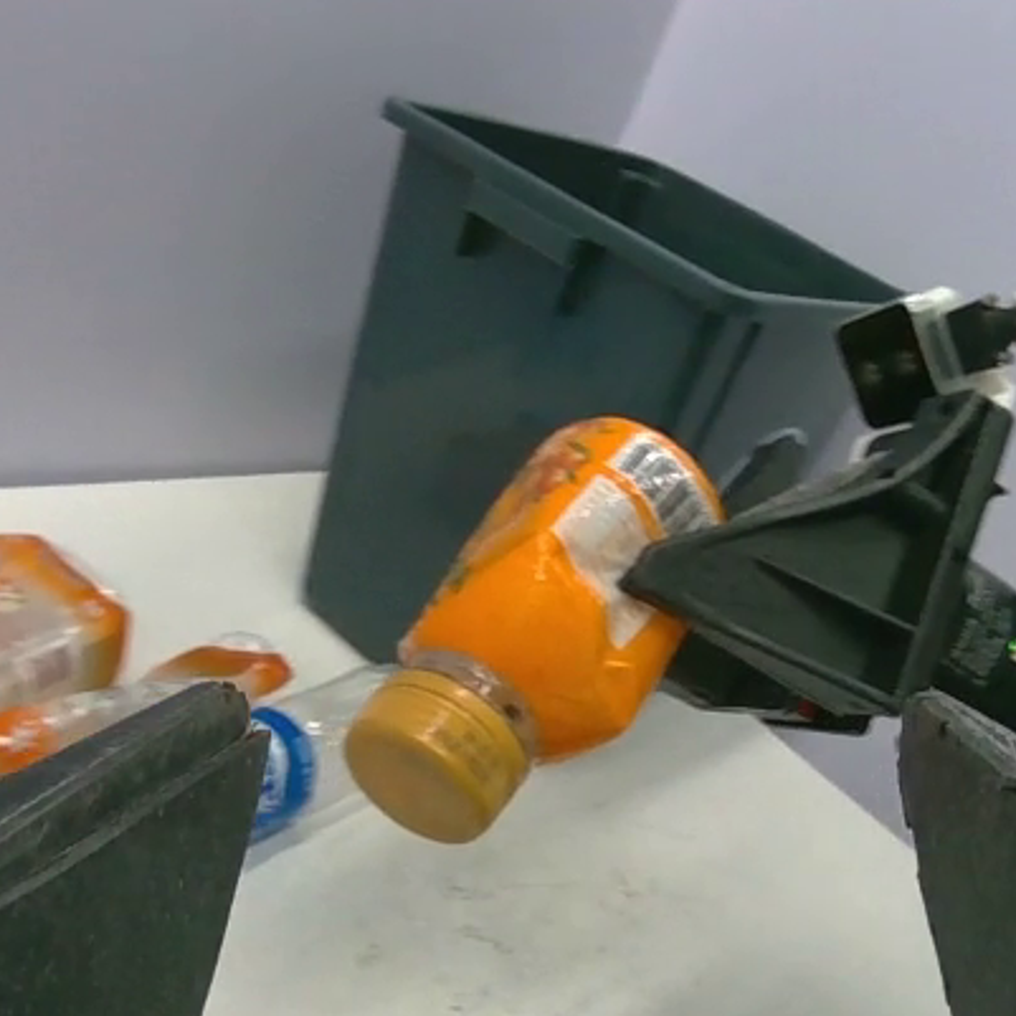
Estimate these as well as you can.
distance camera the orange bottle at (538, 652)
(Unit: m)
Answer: Roughly 0.254 metres
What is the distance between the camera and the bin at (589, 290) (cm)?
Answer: Roughly 57.0 centimetres
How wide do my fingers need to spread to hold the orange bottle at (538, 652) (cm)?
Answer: Roughly 5.6 centimetres
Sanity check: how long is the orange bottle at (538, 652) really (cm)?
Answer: Roughly 11.9 centimetres
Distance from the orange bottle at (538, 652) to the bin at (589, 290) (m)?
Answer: Roughly 0.358 metres
